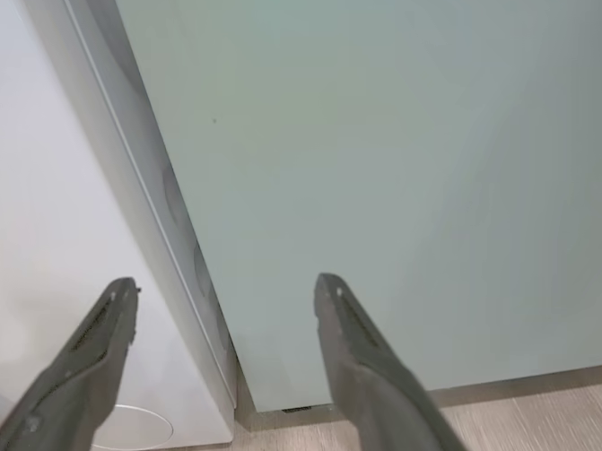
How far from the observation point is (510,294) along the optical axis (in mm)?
375

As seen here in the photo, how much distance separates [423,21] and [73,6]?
17.2cm

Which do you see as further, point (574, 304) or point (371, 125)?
point (574, 304)

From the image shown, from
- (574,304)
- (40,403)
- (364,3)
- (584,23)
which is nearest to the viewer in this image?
(40,403)

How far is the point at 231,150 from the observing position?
25.0 centimetres

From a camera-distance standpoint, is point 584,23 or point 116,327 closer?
point 116,327

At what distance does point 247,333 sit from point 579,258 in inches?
10.06

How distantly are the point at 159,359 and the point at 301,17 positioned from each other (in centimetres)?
29.0

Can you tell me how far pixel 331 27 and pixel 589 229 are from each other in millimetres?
243

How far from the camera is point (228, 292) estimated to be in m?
0.325

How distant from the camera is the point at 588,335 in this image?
43.1 centimetres

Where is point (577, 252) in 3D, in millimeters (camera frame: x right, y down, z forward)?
(199, 20, 355)

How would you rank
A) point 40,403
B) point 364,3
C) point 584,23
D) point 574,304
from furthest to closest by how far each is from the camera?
point 574,304 > point 584,23 > point 364,3 > point 40,403

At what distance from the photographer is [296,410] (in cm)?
50.1

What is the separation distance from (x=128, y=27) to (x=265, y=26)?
2.59 inches

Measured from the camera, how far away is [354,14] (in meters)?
0.215

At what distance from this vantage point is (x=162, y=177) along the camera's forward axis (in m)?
0.279

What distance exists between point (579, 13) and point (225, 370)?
391 millimetres

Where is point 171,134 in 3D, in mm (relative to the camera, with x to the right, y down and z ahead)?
(-72, -50, 236)

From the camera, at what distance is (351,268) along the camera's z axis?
1.078 feet

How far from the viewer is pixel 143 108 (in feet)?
0.820

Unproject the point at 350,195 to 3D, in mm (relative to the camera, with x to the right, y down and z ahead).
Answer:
(30, -19, 285)
